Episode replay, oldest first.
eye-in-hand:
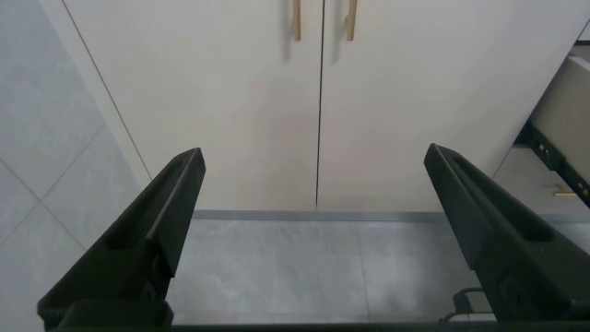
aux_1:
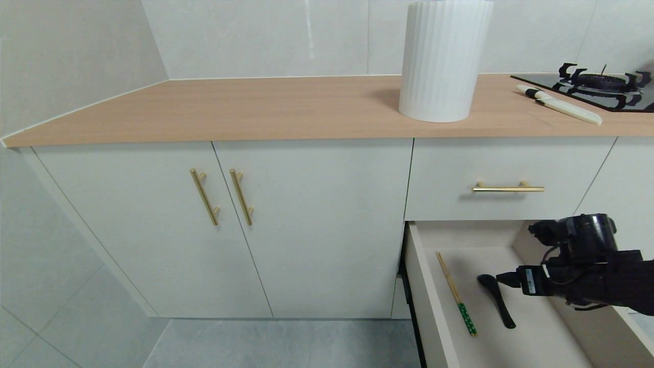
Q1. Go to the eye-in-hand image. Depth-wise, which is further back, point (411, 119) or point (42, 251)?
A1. point (411, 119)

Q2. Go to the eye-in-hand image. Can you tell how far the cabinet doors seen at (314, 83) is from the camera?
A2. 53.5 centimetres

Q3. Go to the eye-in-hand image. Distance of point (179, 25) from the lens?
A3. 47.0 centimetres

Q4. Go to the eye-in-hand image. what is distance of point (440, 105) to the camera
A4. 56.0 centimetres

